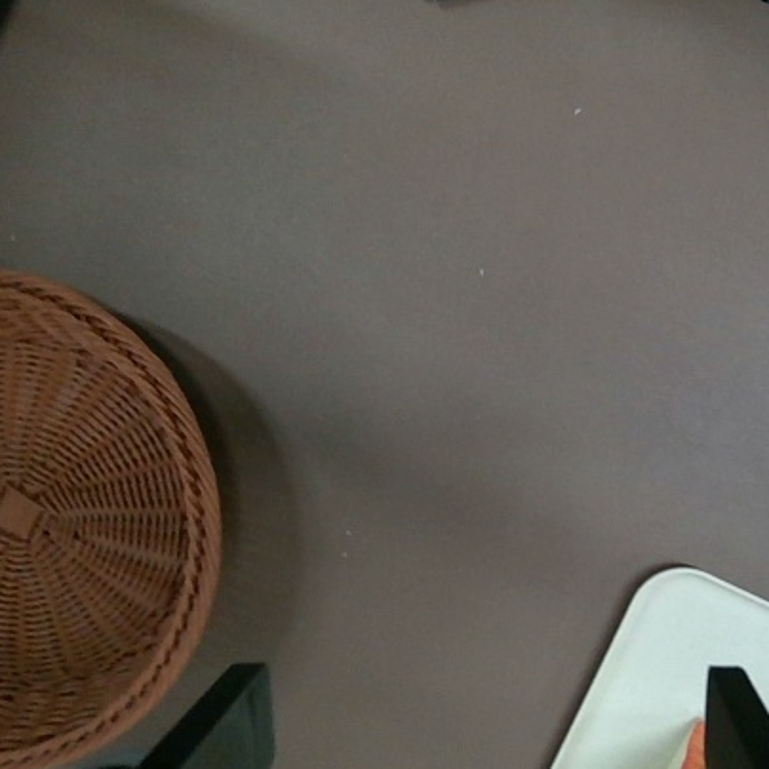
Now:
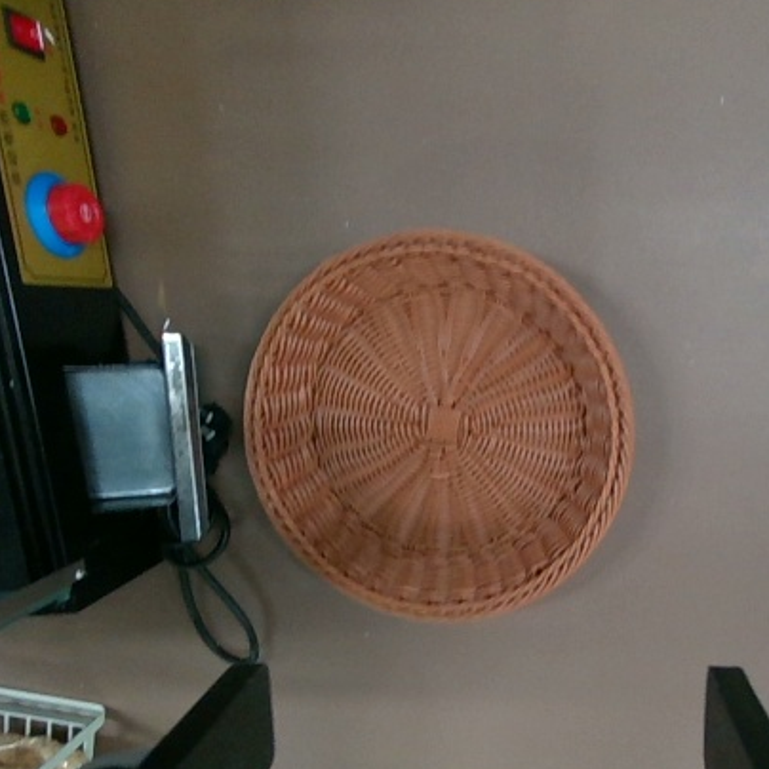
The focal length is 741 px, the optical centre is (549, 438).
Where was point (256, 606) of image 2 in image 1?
out of view
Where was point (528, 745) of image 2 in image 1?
out of view
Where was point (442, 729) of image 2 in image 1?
out of view
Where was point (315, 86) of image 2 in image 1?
[29, 68]
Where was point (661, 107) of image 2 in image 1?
[410, 252]
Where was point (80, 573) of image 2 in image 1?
out of view
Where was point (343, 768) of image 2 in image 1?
out of view
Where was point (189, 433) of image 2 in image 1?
out of view
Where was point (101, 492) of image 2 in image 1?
out of view
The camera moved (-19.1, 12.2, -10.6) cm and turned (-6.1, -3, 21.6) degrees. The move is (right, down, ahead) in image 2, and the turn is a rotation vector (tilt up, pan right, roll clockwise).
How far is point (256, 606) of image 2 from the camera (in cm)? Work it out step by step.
In image 1: out of view, so can't triangulate
Depth ~ 63.8 cm
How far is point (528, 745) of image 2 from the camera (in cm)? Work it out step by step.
In image 1: out of view, so can't triangulate
Depth ~ 65.0 cm
